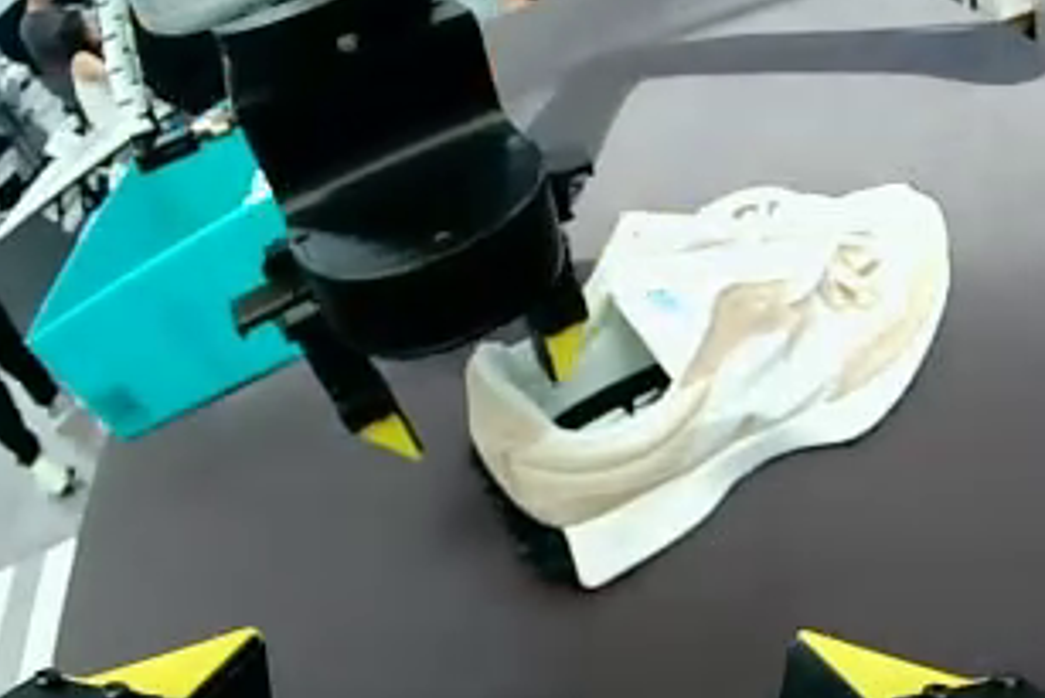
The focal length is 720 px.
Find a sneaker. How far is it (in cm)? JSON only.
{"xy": [760, 321], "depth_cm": 29.8}
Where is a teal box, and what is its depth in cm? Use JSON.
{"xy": [134, 328], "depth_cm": 51.6}
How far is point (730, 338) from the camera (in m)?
0.295
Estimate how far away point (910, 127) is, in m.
0.486
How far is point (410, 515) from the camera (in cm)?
41.5
